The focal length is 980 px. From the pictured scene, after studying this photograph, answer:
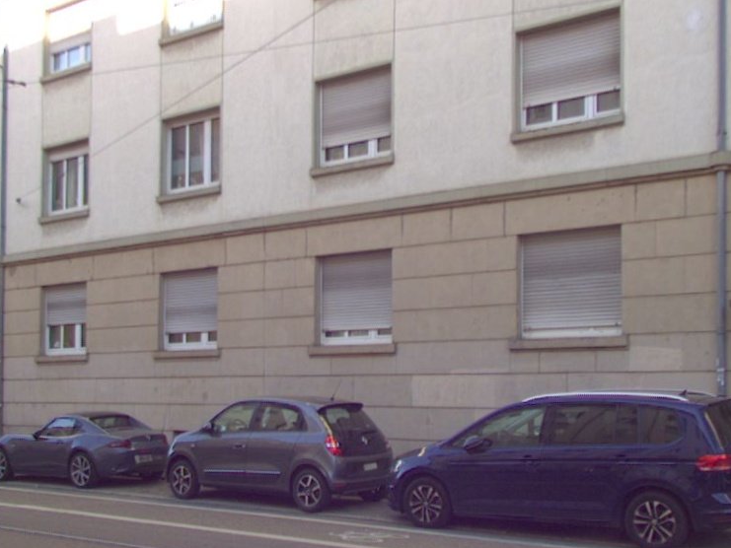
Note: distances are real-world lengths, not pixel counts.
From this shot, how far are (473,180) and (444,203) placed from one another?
0.59 meters

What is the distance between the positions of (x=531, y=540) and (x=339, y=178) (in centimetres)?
872

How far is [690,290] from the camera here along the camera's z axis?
47.0ft

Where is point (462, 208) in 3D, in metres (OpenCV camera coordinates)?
(1.58, -1.03, 16.60)

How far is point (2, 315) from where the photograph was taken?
2372 centimetres

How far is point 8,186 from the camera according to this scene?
951 inches

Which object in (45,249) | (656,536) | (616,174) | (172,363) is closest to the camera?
(656,536)

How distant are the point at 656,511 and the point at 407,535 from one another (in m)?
2.71

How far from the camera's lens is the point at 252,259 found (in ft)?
63.0

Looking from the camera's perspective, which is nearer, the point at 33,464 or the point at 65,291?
the point at 33,464

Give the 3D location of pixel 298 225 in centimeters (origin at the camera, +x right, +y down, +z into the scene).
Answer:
(-127, -87, 1855)

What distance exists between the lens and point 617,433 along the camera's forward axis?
10672mm

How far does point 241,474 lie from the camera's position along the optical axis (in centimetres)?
1390

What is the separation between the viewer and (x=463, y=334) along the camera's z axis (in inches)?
644

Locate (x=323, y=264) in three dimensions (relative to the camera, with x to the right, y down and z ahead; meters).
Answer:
(-0.81, -0.16, 18.40)

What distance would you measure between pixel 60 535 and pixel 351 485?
14.0 ft

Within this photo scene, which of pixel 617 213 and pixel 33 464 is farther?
pixel 33 464

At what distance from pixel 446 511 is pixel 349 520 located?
1623 mm

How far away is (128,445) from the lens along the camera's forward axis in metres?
16.0

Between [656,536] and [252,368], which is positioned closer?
[656,536]

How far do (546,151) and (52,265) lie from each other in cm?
1247

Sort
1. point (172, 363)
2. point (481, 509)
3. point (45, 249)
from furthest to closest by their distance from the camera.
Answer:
point (45, 249) > point (172, 363) > point (481, 509)

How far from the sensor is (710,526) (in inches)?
398
